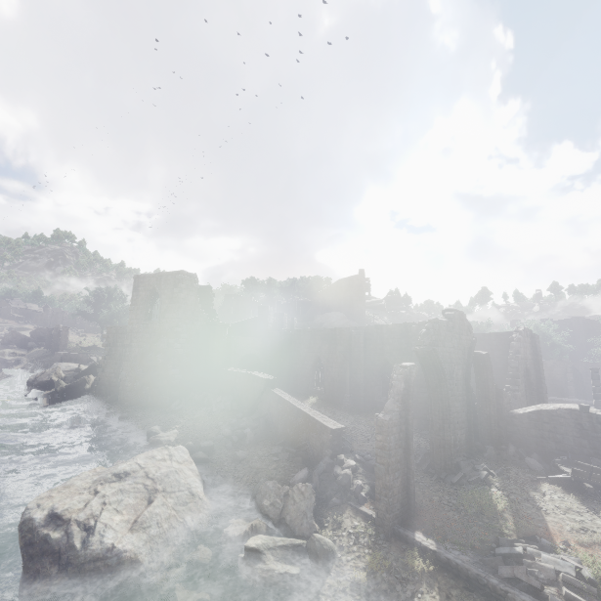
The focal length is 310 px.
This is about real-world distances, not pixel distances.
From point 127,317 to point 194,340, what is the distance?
4107cm

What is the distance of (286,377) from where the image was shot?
32.6 metres

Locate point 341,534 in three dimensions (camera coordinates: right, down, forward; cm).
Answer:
(146, 835, 1121)

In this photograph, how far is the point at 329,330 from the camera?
29.5m

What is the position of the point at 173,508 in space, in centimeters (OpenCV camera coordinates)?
(-478, 784, 1183)

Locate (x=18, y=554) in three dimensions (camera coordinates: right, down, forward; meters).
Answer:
(-10.44, 9.42, 11.68)

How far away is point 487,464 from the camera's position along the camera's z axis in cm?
1477

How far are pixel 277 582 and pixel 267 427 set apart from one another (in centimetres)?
987

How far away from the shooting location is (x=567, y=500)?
41.0ft

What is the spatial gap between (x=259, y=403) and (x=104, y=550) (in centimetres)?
1168

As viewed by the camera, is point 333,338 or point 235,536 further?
point 333,338

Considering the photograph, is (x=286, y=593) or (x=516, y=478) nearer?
(x=286, y=593)

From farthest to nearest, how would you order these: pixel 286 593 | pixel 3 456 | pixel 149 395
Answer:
pixel 149 395 → pixel 3 456 → pixel 286 593

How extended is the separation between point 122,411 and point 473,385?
30223 millimetres

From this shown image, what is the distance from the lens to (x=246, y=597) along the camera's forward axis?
9521mm

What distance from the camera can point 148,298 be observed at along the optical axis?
1095 inches

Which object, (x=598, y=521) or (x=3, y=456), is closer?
(x=598, y=521)

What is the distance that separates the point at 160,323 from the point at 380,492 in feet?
71.6

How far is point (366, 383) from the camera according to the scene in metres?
25.7

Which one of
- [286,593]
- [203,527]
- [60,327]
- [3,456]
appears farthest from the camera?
[60,327]

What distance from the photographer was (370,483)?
44.4 feet

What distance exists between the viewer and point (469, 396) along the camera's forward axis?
16.0 m

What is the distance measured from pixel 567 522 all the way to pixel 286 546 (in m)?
9.73
